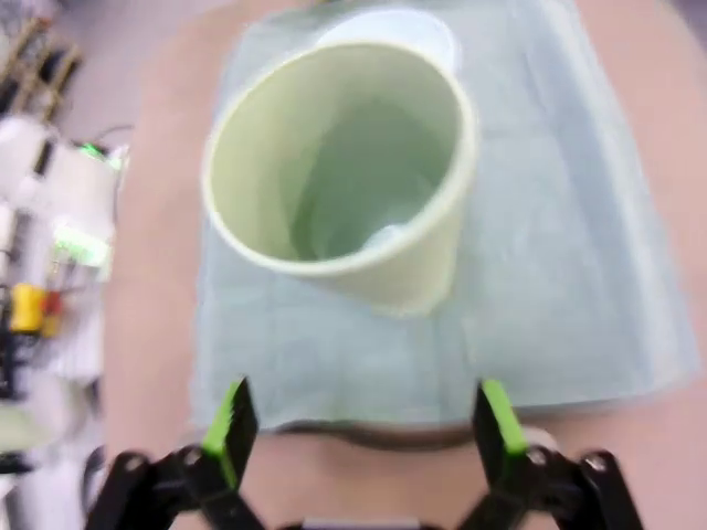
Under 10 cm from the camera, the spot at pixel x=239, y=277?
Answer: no
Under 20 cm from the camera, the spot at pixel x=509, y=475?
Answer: yes
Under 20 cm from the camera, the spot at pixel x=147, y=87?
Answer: no
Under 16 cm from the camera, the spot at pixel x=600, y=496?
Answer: yes
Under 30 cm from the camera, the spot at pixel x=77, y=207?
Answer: no
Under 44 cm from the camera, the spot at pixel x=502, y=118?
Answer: yes
